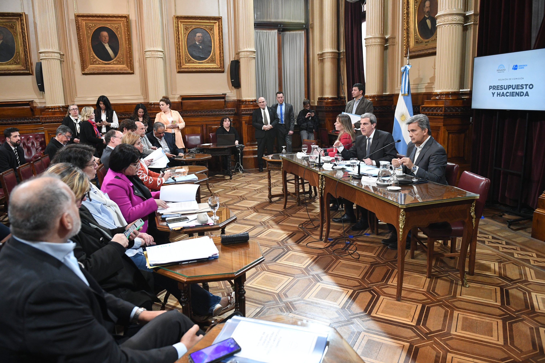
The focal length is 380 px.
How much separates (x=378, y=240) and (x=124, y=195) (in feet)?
9.29

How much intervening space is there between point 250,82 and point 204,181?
5.09 meters

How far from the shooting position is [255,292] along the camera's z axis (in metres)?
3.30

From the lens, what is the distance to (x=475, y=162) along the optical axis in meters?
5.63

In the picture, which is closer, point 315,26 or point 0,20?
point 0,20

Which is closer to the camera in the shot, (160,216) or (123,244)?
(123,244)

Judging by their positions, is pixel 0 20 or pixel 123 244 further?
pixel 0 20

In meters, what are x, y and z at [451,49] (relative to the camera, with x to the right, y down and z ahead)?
(2.52, -1.86, 5.41)

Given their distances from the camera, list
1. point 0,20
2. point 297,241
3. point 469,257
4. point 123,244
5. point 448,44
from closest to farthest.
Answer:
point 123,244 → point 469,257 → point 297,241 → point 448,44 → point 0,20

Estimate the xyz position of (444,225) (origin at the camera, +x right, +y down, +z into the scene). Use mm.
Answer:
(1494, 383, 3344)

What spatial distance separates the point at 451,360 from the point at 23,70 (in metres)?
9.25

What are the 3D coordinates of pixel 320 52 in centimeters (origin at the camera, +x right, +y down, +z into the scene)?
(121, -325, 966)

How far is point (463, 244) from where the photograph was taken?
10.3 ft

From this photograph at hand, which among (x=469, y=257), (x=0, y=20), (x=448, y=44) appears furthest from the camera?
(x=0, y=20)

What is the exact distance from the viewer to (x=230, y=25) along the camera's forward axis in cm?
904

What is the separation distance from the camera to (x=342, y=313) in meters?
2.94

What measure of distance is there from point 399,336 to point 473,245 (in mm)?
1188

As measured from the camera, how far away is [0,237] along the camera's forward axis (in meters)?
2.70

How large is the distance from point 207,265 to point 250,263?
0.79ft

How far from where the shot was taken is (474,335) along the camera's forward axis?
2.58 meters

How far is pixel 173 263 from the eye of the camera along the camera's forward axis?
214cm

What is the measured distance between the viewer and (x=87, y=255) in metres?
2.08

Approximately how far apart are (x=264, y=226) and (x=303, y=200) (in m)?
1.39
